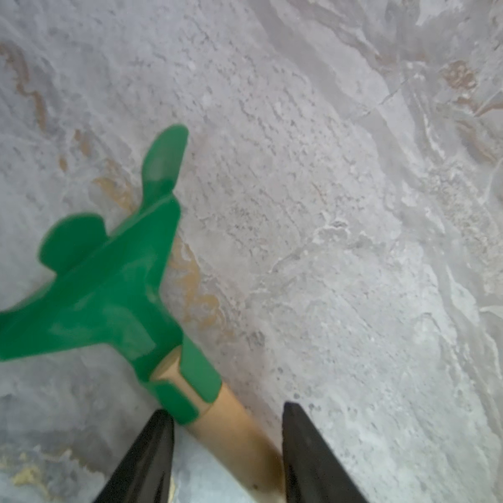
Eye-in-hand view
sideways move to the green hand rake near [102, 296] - left by 4.0 centimeters
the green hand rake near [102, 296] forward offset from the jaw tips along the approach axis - 1.3 centimeters
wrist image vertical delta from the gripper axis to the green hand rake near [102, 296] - up by 3.6 centimeters
